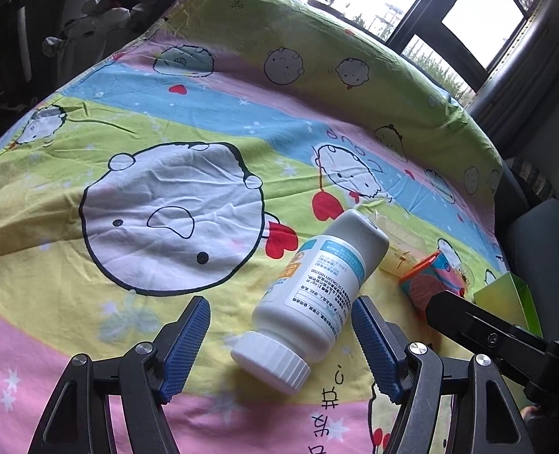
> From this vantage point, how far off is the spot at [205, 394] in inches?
about 4.3 inches
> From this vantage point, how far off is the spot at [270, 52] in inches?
about 14.6 inches
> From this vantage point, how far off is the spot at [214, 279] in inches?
about 6.2 inches
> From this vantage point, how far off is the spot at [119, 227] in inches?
about 5.7 inches
